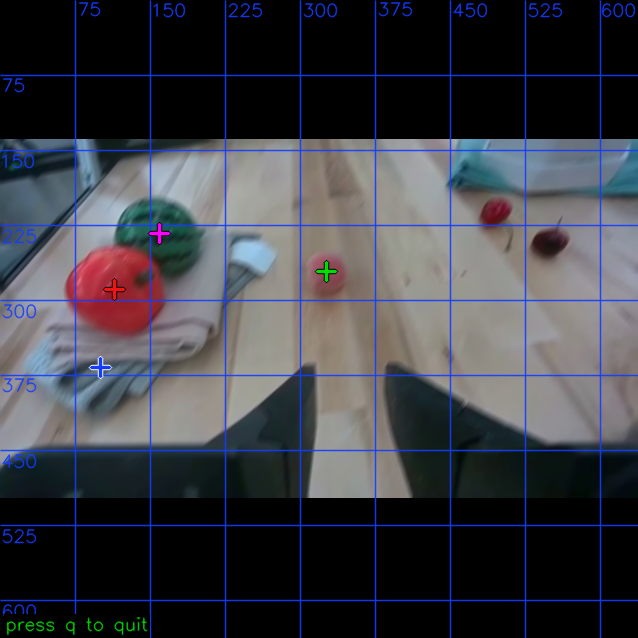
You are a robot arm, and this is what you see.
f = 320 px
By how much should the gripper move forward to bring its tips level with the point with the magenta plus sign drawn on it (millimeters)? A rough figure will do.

The approach-axis offset between the TCP and the point with the magenta plus sign drawn on it is 148 millimeters.

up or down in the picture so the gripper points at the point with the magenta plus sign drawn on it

To be aimed dead at the point with the magenta plus sign drawn on it, I should move in my camera view up.

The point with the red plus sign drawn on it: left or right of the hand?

To grasp the point with the red plus sign drawn on it, the jaws have to slide left.

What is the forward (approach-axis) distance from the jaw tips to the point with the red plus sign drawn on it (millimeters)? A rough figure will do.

The remaining forward travel before the fingers are even with the point with the red plus sign drawn on it is 101 millimeters.

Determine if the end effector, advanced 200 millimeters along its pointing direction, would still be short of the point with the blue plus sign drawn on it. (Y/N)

N

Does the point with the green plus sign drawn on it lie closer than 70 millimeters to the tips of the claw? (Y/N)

N

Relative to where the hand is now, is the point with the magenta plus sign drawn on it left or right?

Relative to the end effector, the point with the magenta plus sign drawn on it falls on the left.

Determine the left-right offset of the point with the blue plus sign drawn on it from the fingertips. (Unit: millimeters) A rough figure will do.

In the left-right direction, the point with the blue plus sign drawn on it is displaced from the claw by 163 millimeters left.

